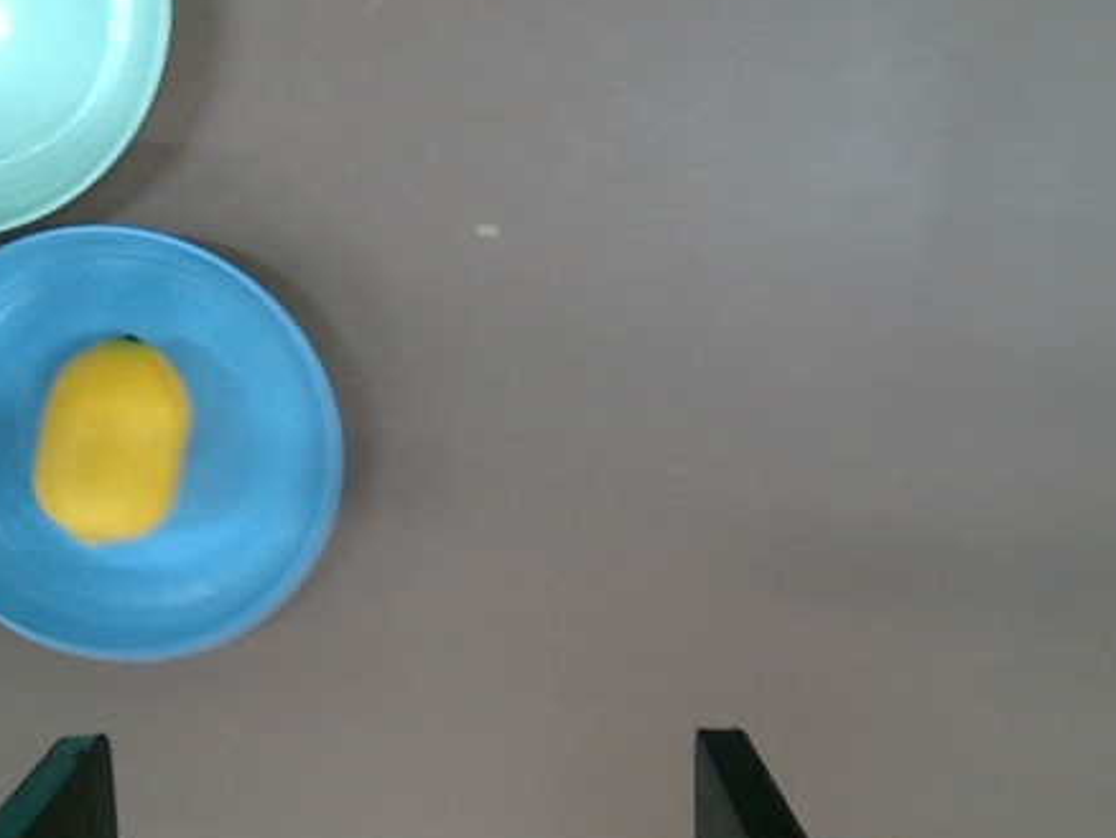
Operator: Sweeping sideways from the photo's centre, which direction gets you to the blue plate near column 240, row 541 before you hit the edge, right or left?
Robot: Left.
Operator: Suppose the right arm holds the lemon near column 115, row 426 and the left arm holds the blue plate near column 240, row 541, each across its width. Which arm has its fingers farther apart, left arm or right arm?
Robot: Left arm.
